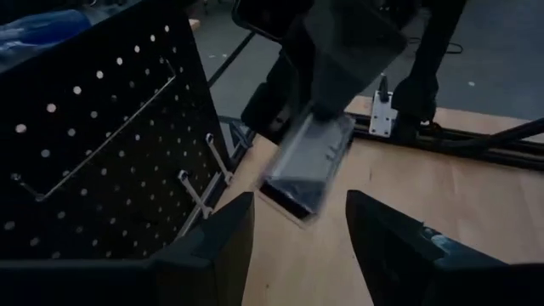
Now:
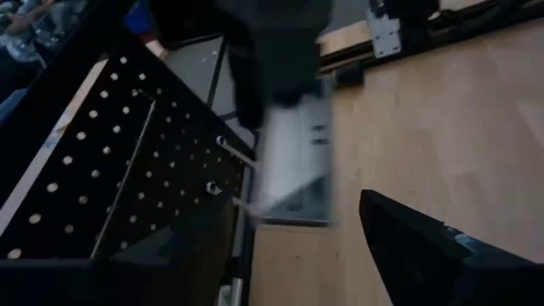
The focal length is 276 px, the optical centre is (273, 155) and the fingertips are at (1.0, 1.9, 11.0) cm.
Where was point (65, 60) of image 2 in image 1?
[131, 16]
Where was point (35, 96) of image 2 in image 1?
[92, 32]
